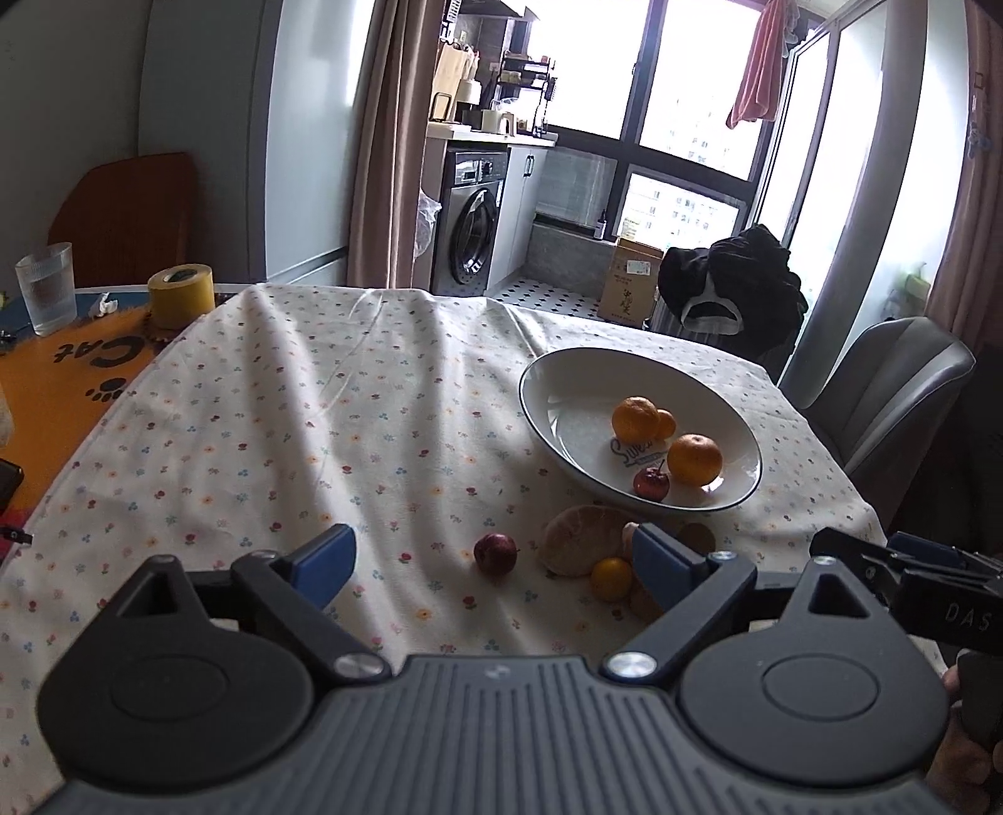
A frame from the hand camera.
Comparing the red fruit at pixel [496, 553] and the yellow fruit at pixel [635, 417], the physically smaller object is the red fruit.
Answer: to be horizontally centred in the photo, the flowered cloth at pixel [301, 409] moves right.
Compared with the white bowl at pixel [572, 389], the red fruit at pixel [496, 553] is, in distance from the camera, closer.
